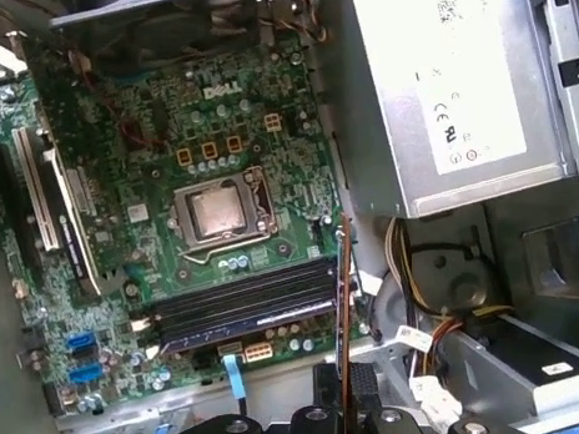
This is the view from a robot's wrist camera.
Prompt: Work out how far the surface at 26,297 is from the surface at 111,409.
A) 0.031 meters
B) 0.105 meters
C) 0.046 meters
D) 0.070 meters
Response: B

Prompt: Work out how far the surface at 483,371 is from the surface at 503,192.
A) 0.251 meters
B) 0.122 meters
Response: B

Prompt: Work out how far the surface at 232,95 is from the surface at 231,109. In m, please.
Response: 0.010 meters

